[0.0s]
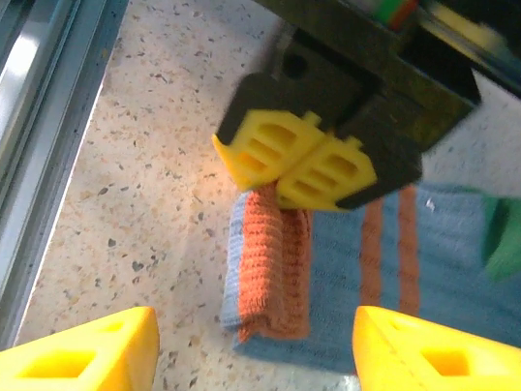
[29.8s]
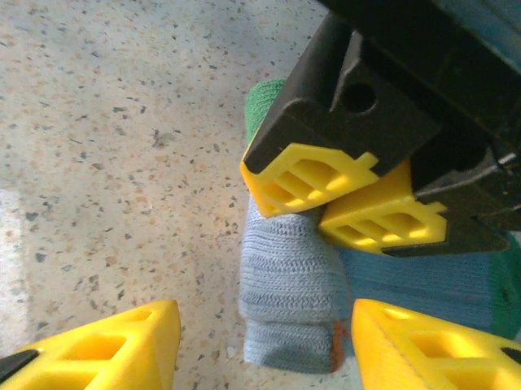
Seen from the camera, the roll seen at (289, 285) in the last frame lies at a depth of 102 millimeters.
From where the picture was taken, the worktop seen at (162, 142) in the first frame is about 157 millimeters away.
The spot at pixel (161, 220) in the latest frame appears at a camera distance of 135 millimeters.
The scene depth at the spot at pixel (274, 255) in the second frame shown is 107 millimeters.
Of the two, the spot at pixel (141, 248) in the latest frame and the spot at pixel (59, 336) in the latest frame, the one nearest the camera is the spot at pixel (59, 336) in the latest frame.
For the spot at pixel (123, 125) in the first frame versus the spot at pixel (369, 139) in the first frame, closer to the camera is the spot at pixel (369, 139) in the first frame.
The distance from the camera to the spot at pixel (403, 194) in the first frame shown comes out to 179 millimeters.
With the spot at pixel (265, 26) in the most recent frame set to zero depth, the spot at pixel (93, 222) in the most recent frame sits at -61 millimeters.
